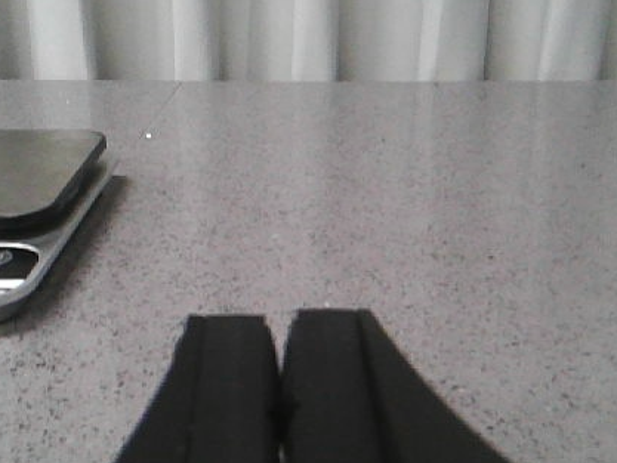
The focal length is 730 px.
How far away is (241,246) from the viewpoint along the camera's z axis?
407 mm

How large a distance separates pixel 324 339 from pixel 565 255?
331 mm

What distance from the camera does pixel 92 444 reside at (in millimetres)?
265

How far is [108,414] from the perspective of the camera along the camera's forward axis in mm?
279

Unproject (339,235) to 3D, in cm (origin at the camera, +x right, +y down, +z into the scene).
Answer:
(1.8, 0.2, 42.1)

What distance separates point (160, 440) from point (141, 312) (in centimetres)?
27.0

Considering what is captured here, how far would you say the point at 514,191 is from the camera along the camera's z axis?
0.486 metres

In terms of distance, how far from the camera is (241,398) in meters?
0.088

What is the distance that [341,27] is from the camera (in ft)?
2.581

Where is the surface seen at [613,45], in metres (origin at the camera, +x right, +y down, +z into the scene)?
(0.320, -0.197, 0.779)

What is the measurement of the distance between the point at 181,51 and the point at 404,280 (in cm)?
50.0

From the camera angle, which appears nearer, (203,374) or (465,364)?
(203,374)

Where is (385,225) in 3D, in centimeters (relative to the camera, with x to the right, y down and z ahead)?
(4.5, -0.4, 43.5)

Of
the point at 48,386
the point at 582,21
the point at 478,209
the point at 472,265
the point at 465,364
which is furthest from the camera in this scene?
the point at 582,21

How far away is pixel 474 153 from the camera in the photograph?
555 millimetres

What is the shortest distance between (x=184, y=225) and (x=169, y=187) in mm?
64

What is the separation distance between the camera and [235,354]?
97mm

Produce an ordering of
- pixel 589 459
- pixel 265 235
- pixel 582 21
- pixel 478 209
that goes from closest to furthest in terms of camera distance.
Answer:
pixel 589 459, pixel 265 235, pixel 478 209, pixel 582 21

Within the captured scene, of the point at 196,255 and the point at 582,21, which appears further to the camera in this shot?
the point at 582,21

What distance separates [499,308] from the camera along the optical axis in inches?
13.98

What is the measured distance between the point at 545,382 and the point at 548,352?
22 mm

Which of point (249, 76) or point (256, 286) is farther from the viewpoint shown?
point (249, 76)

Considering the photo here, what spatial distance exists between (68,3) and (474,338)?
60.8 cm
